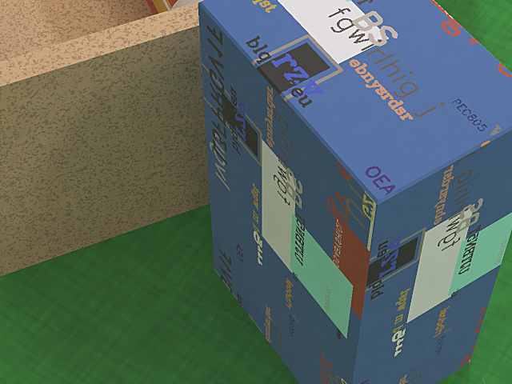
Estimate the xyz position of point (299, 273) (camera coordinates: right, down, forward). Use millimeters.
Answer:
(16, 30, 422)

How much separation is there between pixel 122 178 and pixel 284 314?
0.324 feet

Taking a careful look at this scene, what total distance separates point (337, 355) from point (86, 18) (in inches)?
10.67

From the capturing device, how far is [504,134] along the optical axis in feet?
1.150

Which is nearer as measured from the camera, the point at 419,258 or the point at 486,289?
the point at 419,258

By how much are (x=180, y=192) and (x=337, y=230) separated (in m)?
0.169

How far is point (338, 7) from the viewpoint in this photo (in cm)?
38.2

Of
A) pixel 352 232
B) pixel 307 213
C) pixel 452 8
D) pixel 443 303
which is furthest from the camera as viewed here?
pixel 452 8

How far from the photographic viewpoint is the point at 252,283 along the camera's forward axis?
0.479 metres

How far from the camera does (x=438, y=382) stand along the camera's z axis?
0.486m

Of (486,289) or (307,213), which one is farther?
(486,289)

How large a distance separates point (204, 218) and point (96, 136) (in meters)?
0.086

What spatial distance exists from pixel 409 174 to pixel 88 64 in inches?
6.09

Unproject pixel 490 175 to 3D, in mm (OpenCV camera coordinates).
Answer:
(76, -5, 367)

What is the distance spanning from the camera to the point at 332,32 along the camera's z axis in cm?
37.6

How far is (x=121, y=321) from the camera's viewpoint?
1.660 ft

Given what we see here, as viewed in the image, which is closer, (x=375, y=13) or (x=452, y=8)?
(x=375, y=13)

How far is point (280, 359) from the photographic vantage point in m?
0.494

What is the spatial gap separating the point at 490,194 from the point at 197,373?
0.172 metres

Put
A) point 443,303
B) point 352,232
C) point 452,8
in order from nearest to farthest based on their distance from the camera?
point 352,232 < point 443,303 < point 452,8

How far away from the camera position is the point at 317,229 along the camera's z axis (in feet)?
1.266

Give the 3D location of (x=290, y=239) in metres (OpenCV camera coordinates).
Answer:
(0.012, 0.017, 0.414)

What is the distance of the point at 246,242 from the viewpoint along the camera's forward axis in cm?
46.1
